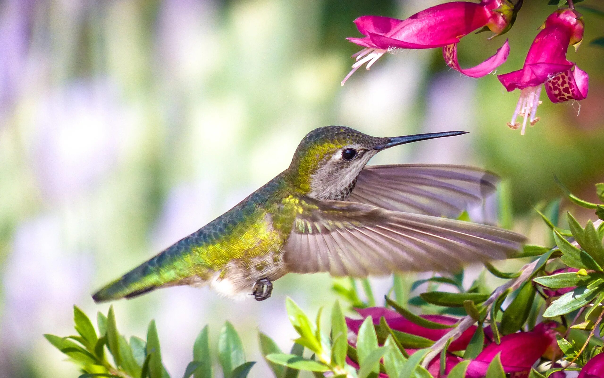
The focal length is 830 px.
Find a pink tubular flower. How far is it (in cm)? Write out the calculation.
Location: (412, 326)
Edge pixels: (346, 318), (470, 336)
Size in the image = √((470 - 346)² + (336 - 318)²) = 125 px
Real size ≈ 2.9 cm
Depth = focal length · real size / size in the image = 830 · 2.9 / 125 = 19.3 cm
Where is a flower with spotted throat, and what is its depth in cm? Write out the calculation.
Location: (549, 67)
Edge pixels: (521, 134), (575, 11)
Size in the image = √((575 - 521)² + (134 - 11)²) = 134 px
Real size ≈ 2.9 cm
Depth = focal length · real size / size in the image = 830 · 2.9 / 134 = 18.0 cm
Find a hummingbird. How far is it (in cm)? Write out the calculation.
Location: (334, 222)
Edge pixels: (92, 295), (494, 189)
Size in the image = √((494 - 92)² + (295 - 189)²) = 416 px
Real size ≈ 11.9 cm
Depth = focal length · real size / size in the image = 830 · 11.9 / 416 = 23.7 cm
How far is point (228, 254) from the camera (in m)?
0.245
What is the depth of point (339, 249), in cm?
22.1
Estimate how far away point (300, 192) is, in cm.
24.0
